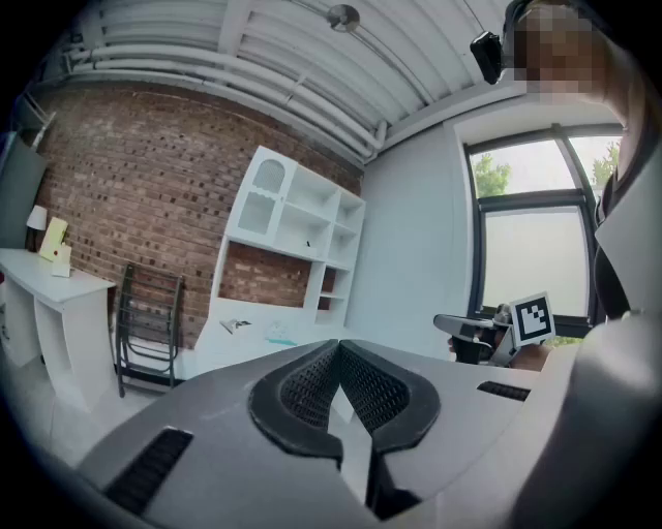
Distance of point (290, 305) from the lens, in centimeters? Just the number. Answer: 135.9
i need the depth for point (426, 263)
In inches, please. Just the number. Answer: 38.9
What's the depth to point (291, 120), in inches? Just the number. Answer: 47.7
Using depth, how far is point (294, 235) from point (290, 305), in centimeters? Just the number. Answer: 62.8
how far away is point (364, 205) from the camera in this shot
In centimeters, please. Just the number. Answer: 141.8
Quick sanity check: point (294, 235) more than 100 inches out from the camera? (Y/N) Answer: N.
